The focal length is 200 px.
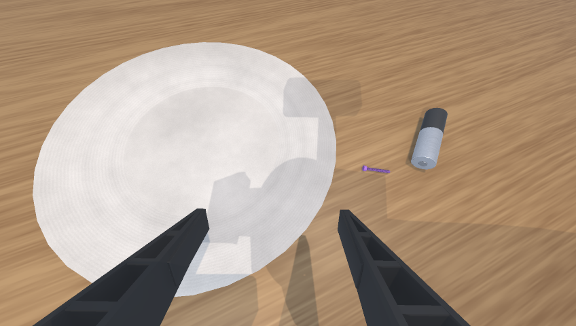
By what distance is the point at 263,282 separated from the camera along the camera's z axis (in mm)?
152

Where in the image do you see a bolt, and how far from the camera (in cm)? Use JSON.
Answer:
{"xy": [376, 170], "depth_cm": 19.4}

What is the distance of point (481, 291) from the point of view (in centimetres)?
15.9

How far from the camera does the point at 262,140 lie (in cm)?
20.0

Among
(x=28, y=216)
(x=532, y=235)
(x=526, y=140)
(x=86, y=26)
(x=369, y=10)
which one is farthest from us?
(x=369, y=10)

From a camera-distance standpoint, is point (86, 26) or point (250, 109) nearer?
point (250, 109)

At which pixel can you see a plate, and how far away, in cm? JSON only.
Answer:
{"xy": [186, 159], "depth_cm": 18.6}

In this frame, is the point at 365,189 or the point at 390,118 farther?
the point at 390,118

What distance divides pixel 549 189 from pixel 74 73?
536 mm

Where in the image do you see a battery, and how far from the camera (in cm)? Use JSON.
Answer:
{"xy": [429, 138], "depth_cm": 19.5}

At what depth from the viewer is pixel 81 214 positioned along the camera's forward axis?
0.491ft

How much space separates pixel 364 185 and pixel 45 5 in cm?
48.5

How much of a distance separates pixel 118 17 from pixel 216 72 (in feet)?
0.607

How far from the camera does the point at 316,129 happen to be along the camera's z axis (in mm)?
195

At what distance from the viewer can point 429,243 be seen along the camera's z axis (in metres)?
0.172

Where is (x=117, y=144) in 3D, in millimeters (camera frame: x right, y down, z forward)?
(-162, -18, 186)

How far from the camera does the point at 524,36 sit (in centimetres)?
31.9

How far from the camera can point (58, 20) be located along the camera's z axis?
26.2cm

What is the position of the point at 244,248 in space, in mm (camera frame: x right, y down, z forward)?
(-32, 64, 146)

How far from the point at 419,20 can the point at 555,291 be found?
14.68 inches
